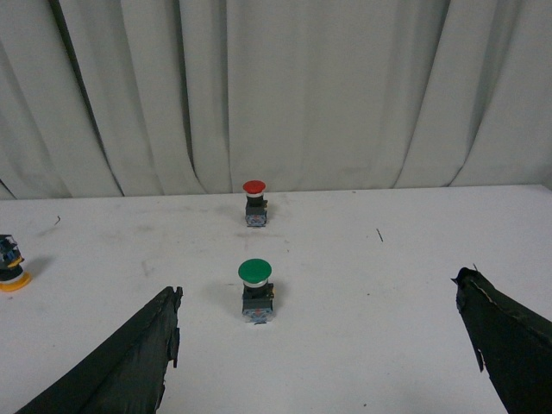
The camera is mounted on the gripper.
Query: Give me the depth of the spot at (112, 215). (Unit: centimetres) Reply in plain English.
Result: The spot at (112, 215) sits about 64.7 centimeters away.
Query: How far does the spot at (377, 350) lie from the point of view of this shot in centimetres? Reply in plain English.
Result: Its depth is about 38.2 centimeters.
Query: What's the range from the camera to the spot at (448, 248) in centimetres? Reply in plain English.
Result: About 53.4 centimeters from the camera.
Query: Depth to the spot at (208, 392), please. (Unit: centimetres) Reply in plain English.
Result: It's 34.5 centimeters away.
